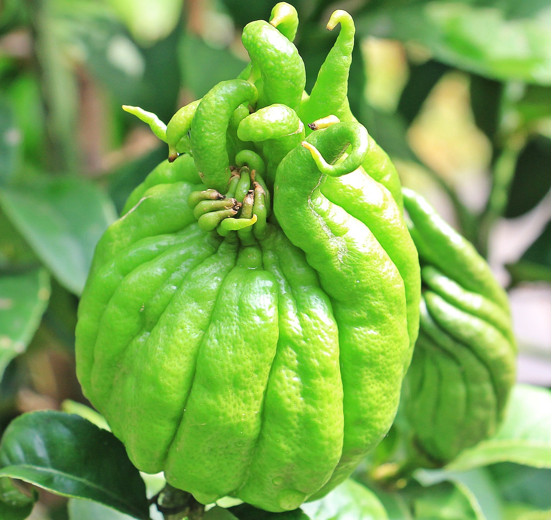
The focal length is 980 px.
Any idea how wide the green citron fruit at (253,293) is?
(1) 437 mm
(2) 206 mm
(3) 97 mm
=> (3) 97 mm
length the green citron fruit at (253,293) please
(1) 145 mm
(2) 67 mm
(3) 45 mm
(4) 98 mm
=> (1) 145 mm
